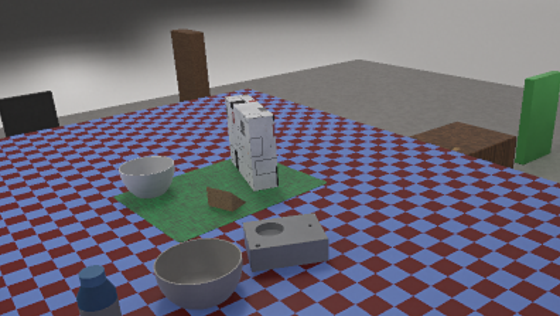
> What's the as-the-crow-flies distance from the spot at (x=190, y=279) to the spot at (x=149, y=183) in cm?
32
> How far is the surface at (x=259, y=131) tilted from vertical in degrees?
0
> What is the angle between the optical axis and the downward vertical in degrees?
70
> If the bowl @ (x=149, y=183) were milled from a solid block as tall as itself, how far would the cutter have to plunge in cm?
5
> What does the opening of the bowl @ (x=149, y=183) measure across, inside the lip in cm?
11
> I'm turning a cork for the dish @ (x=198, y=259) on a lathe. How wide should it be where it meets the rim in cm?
12
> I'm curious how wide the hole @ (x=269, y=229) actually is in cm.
5
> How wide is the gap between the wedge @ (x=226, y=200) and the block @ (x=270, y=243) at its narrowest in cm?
13
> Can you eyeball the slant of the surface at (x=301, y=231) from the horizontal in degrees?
0
